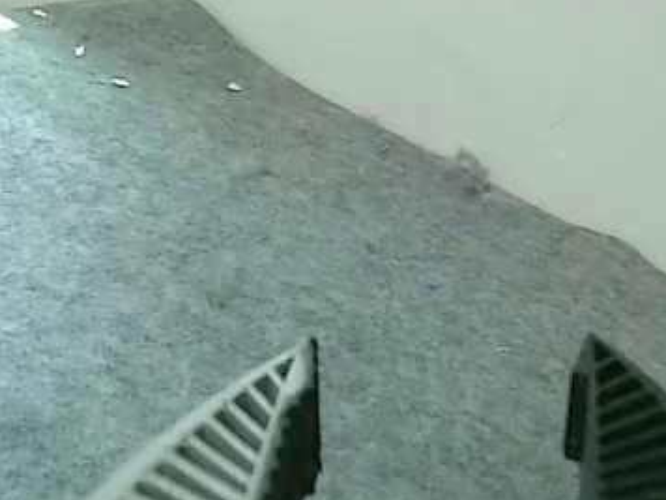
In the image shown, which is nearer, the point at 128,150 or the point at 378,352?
the point at 378,352

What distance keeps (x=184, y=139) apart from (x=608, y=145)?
233 millimetres

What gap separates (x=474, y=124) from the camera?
1.639ft

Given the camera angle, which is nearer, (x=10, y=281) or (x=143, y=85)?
(x=10, y=281)

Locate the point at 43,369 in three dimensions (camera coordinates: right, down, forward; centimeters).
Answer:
(-9.8, 4.1, 30.1)

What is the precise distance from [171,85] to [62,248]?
176mm

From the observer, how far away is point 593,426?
0.108 meters

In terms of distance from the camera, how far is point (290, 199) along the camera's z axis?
431 mm

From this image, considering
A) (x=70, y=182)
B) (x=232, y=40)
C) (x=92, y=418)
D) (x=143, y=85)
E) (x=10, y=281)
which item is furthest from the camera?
(x=232, y=40)

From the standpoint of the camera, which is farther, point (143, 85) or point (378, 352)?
point (143, 85)

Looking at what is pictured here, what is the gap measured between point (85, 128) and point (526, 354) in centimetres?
24.7

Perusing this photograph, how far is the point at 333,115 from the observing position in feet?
1.726

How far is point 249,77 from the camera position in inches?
21.18

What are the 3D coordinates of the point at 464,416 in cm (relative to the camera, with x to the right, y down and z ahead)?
(5.1, 6.5, 32.7)

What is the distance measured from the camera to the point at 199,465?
0.335 ft

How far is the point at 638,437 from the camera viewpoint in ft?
0.342

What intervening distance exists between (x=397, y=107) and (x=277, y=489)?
0.441 metres

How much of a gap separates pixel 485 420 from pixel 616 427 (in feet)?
0.744

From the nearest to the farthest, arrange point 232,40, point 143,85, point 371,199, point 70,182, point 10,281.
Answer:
1. point 10,281
2. point 70,182
3. point 371,199
4. point 143,85
5. point 232,40

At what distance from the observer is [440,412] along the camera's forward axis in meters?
0.326

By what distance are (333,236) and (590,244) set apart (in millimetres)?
155

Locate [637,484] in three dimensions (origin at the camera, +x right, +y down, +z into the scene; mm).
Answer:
(36, 27, 97)

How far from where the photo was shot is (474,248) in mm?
433
